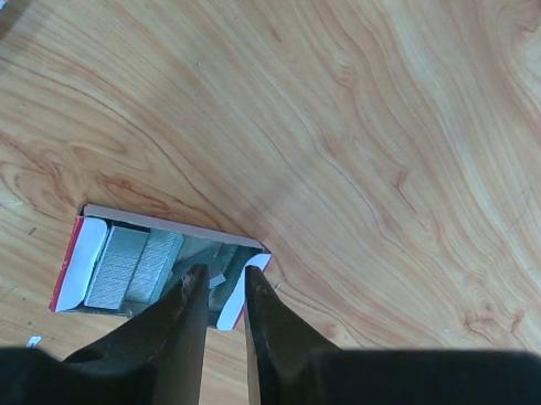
Measured from the camera, point (300, 89) is 14.8 cm away.
Looking through the camera, point (45, 198) is about 13.1 cm away.
The distance from the camera to point (335, 118) is 15.8 cm.
The distance from the camera to point (351, 313) minus the distance to point (407, 148) comes out to 3.6 cm.
Relative to the camera, point (485, 31) sits at a depth of 16.5 cm.
The distance between the lens and point (484, 137) is 19.0 cm.
The distance of point (335, 118) from point (45, 198) is about 10.2 cm.
